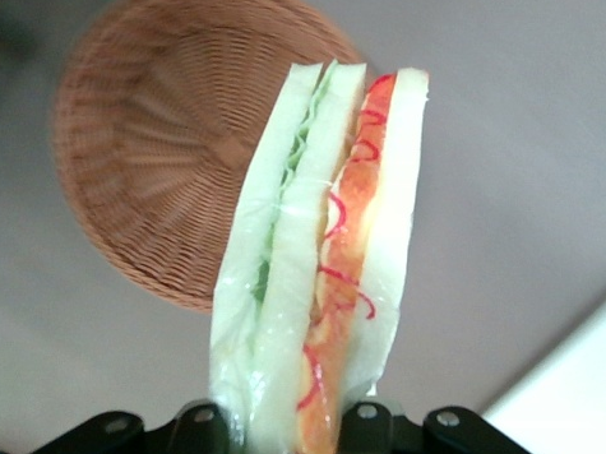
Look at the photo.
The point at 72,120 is 2.1 in above the table.
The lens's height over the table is 17.9 in.
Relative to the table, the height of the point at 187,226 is 0.6 in.
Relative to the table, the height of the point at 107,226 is 2.1 in.
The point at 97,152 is 1.6 in above the table.
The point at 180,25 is 1.1 in above the table.
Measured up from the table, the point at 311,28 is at 1.3 in.
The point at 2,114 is 0.0 in above the table.
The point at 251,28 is 0.7 in above the table.
